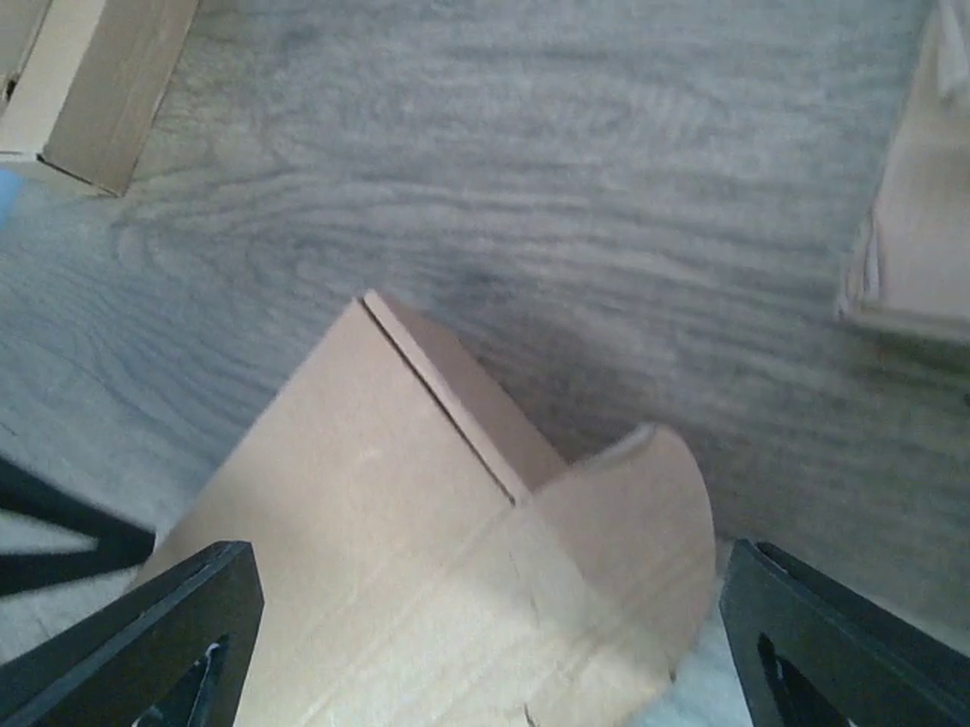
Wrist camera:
Would moving the gripper 2 cm in its pointing direction leave it still before the box at (463,579)?
A. No
B. Yes
Answer: B
Give the horizontal offset in the image from the fingertips to the box at (463,579).
Answer: Left: 0.7 cm
I want to point straight at the box at (463,579). In my camera view, up or down?
A. down
B. up
Answer: A
